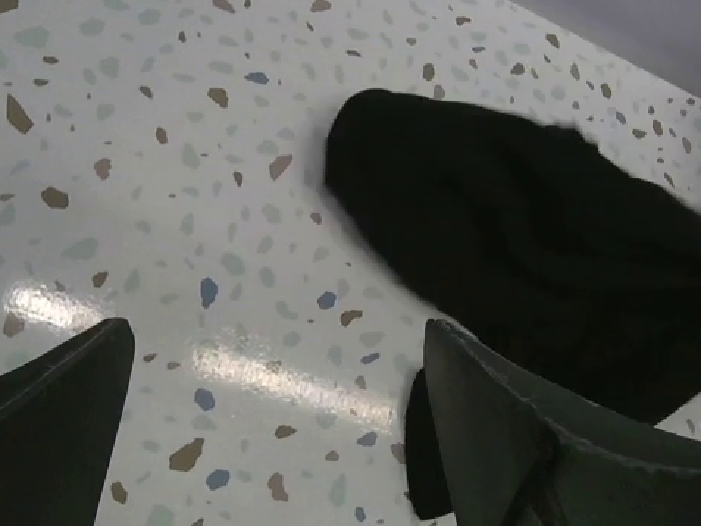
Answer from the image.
lateral correction for the dark cloth at (568, 260): right
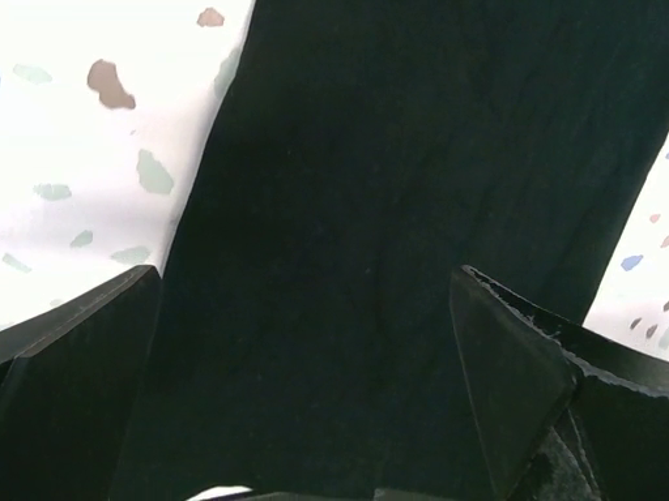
lateral correction for the black cloth at (477, 50): right
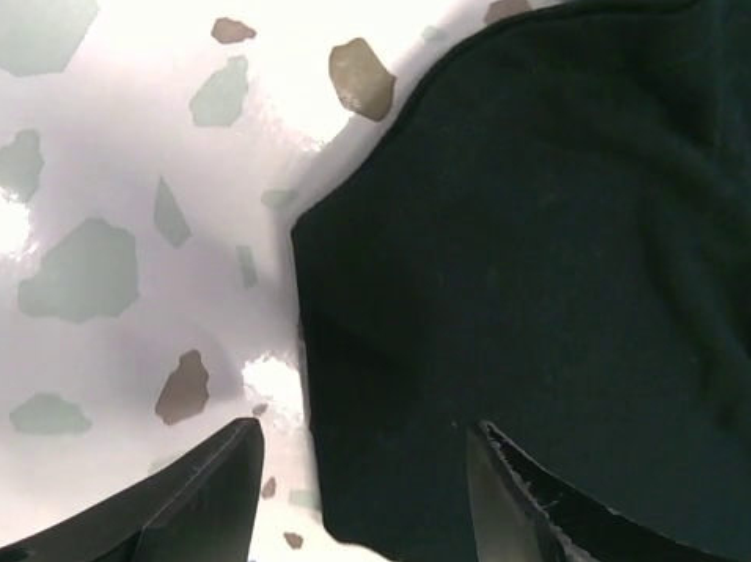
lateral correction for the black cloth at (608, 245): right
